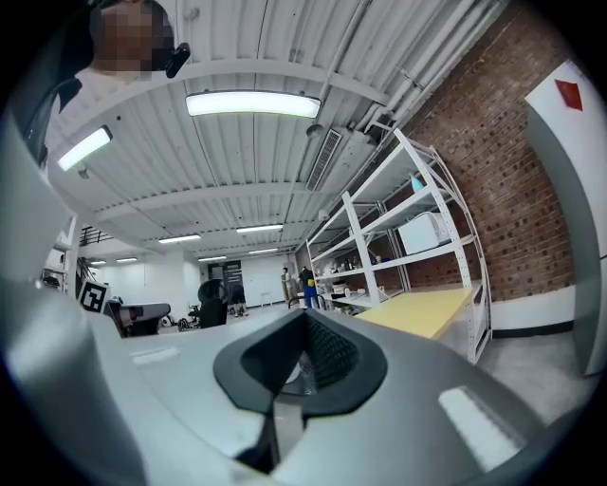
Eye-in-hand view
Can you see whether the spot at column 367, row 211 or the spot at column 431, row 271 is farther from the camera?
The spot at column 367, row 211.
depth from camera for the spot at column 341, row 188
256 centimeters.
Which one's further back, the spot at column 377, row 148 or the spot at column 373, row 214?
The spot at column 373, row 214.
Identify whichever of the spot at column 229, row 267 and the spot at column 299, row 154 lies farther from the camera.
The spot at column 229, row 267.
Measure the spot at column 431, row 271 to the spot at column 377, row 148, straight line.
169 centimeters.
